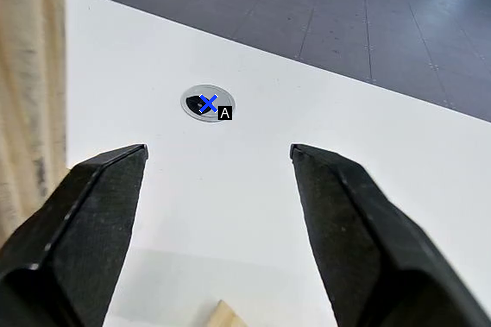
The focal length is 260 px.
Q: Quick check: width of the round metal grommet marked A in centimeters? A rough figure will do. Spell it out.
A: six centimetres
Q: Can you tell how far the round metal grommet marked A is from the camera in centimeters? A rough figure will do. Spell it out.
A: twenty-eight centimetres
